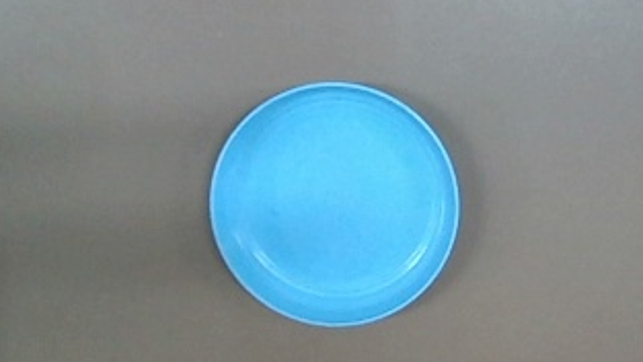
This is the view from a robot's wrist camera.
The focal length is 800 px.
the blue plate real width - 20.1 centimetres.
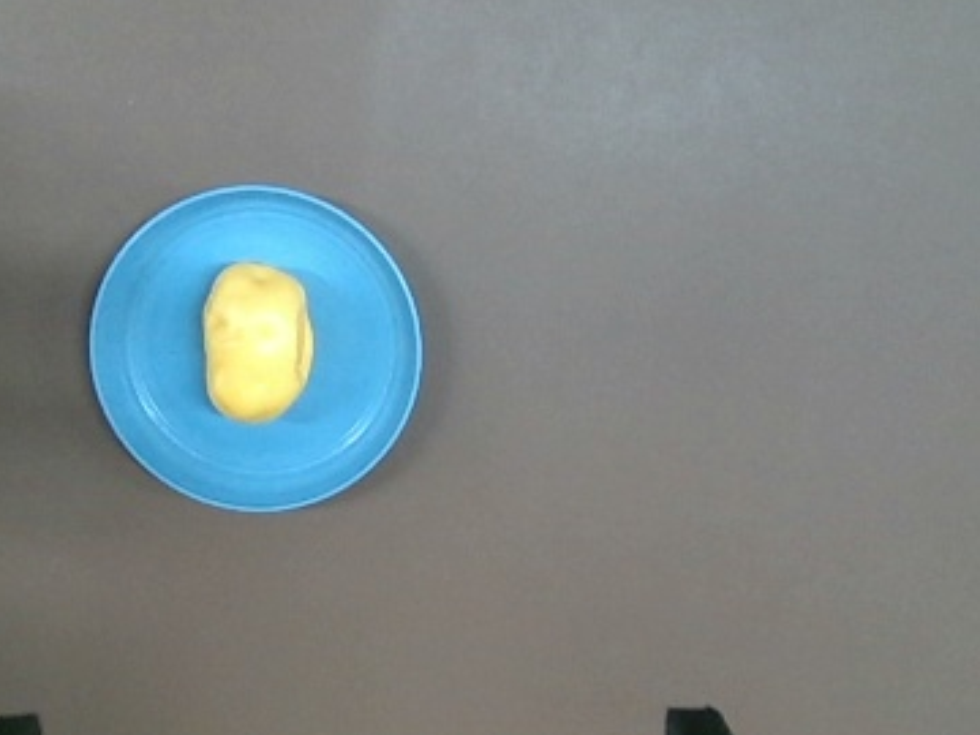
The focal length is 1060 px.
the yellow potato real width - 6.1 centimetres.
